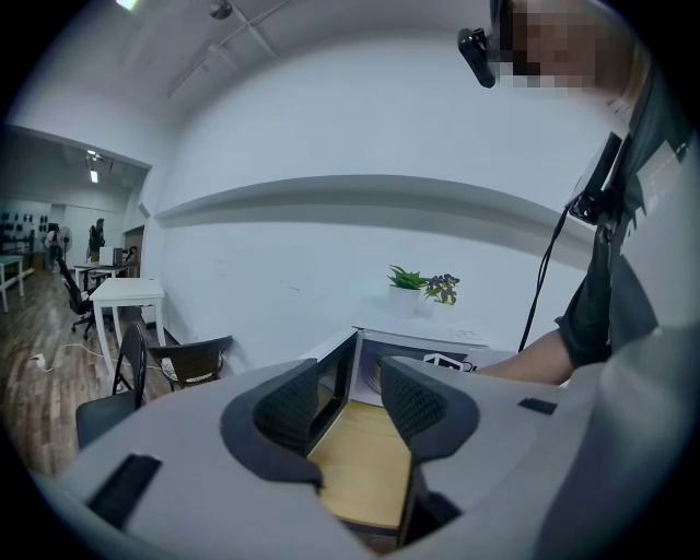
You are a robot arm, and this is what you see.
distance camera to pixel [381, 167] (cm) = 53
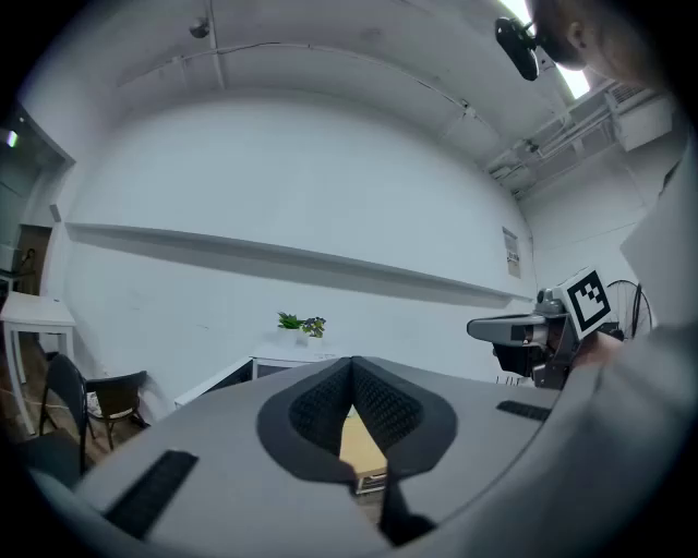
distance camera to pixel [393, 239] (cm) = 99
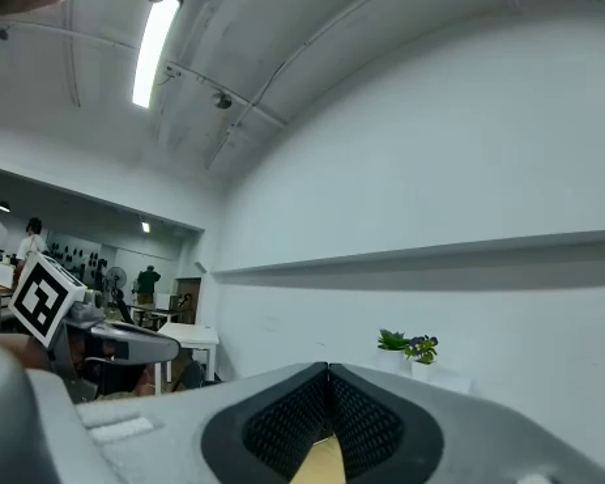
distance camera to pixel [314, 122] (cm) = 170
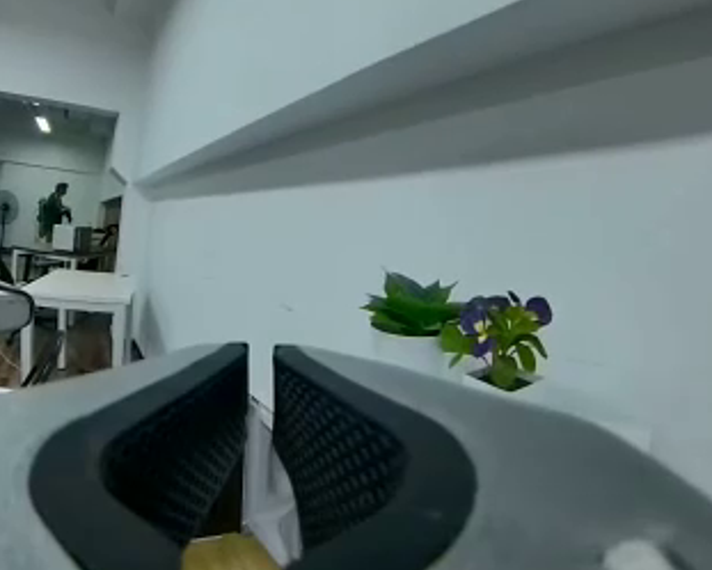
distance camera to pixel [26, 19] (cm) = 145
